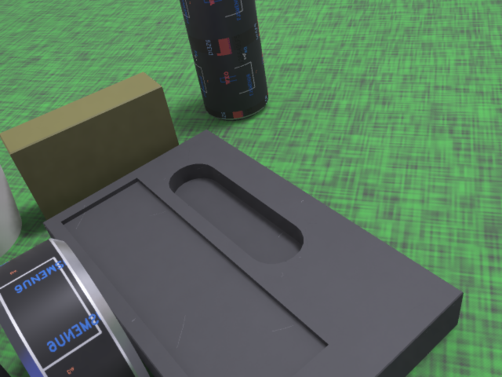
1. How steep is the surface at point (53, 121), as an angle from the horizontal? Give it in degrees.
0°
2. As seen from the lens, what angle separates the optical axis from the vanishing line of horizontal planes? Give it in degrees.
40°
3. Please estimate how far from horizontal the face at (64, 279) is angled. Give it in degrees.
12°
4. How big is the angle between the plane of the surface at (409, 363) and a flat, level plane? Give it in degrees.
90°
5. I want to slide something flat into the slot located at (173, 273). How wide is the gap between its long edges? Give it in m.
0.05 m
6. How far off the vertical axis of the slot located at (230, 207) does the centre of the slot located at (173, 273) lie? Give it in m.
0.05 m
